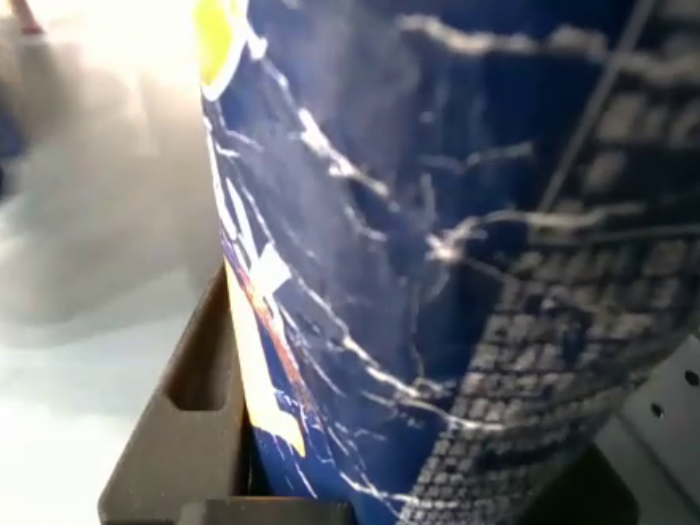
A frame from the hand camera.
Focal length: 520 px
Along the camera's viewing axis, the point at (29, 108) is 0.36 meters out.
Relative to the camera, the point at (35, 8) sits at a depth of 0.46 meters.
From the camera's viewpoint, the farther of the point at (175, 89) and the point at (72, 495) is the point at (175, 89).
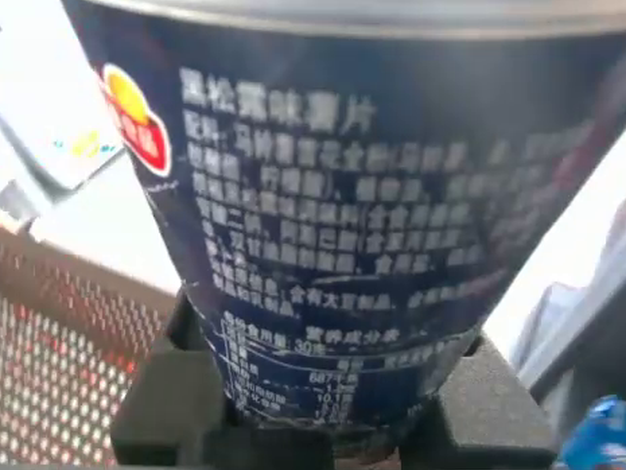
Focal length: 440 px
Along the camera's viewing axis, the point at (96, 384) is 0.33 meters out.
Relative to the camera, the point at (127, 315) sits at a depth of 0.31 meters.
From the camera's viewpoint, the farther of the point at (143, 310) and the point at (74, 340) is the point at (74, 340).
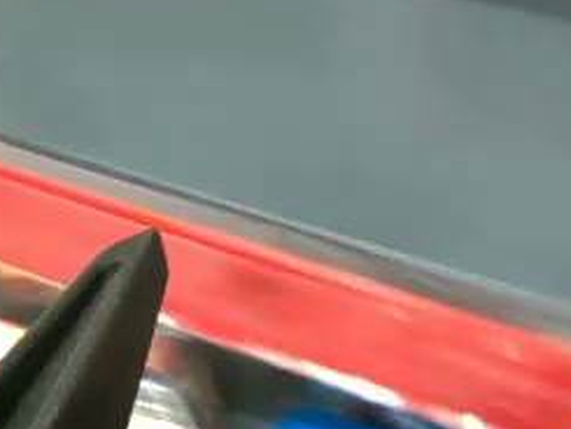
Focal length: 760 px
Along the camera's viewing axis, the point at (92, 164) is 0.30 meters out.
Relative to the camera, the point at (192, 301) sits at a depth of 0.30 meters.
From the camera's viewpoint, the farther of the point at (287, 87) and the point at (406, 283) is the point at (287, 87).
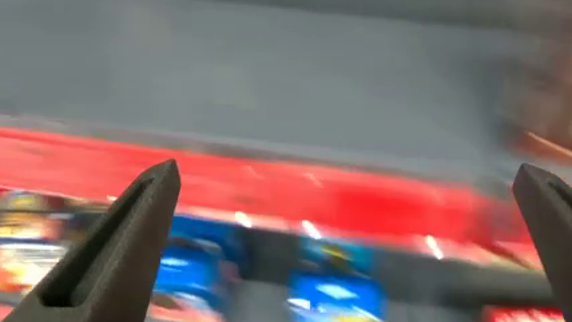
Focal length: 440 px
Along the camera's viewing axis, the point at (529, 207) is 0.11 meters out.
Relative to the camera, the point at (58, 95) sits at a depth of 0.30 meters.
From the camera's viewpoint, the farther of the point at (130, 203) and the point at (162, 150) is the point at (162, 150).
